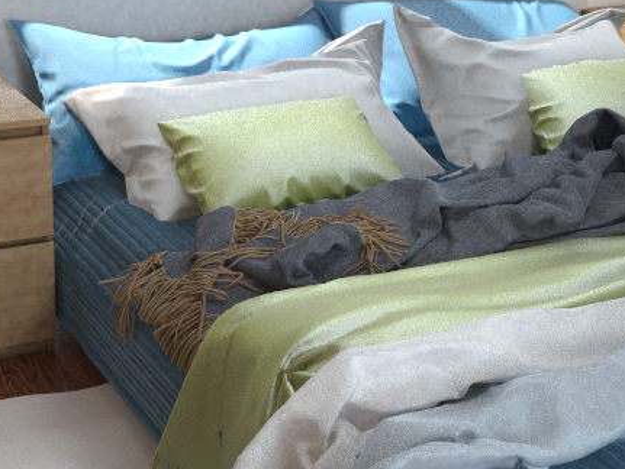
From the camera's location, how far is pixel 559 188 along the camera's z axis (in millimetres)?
2452

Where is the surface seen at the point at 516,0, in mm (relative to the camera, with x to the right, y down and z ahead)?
(594, -674, 3643)

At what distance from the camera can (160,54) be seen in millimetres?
3015

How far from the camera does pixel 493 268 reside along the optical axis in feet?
7.32

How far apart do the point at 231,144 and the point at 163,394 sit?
603mm

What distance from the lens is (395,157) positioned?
2.90m

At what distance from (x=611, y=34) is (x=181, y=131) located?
1306 millimetres

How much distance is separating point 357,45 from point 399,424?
1.58m

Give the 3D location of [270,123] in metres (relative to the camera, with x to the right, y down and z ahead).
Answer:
(-0.09, -0.23, 2.67)

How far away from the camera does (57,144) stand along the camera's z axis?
2873 millimetres

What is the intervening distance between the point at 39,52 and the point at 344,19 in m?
0.86

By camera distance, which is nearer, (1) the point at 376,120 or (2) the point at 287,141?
(2) the point at 287,141

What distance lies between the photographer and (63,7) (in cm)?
311

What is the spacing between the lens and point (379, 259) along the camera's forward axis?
230 centimetres

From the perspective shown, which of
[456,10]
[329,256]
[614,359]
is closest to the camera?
[614,359]

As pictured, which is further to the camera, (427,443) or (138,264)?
(138,264)

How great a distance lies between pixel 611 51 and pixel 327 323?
1.64m

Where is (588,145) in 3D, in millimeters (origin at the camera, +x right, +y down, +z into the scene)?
(565, -186, 2645)

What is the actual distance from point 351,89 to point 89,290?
799 mm

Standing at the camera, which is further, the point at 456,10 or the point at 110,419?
the point at 456,10

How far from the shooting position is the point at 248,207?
2.51m

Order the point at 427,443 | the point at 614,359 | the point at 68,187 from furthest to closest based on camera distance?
1. the point at 68,187
2. the point at 614,359
3. the point at 427,443

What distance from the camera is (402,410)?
1.77m
